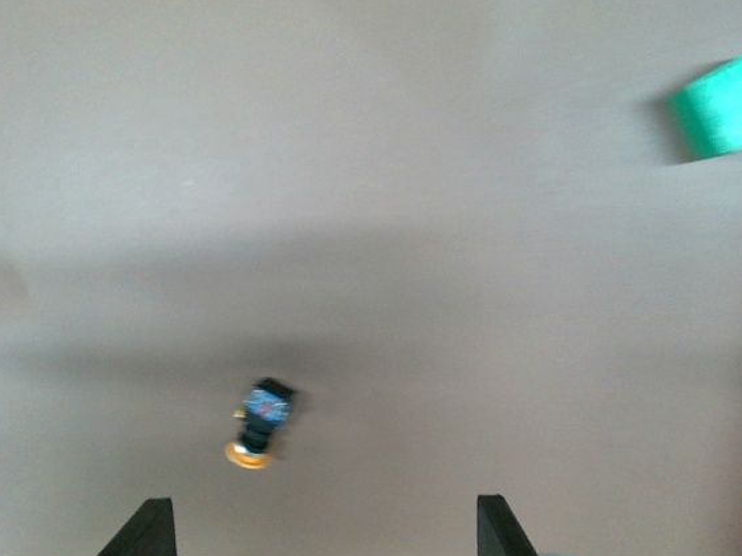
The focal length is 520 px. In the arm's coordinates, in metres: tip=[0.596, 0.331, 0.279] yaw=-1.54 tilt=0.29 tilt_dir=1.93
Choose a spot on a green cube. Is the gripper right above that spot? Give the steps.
Green cube: at (726, 109)
Spot straight below the gripper: (436, 319)
Error right in the picture ≈ 0.177 m
Error up in the picture ≈ 0.148 m
Picture right, in the arm's axes = (cos(yaw), sin(yaw)) = (cos(-1.54), sin(-1.54)) = (0.031, -1.000)
Picture up, in the arm's axes = (-sin(yaw), cos(yaw)) = (1.000, 0.031)
Move = error right * picture right + error up * picture up = 0.177 * (0.031, -1.000) + 0.148 * (1.000, 0.031) = (0.153, -0.172) m
Goal = tip + move = (0.596, 0.331) + (0.153, -0.172) = (0.749, 0.159) m
Distance to move = sqrt(0.153^2 + (-0.172)^2) = 0.230 m
Lined up (within 0.02 m)? 0.230 >= 0.02, so no
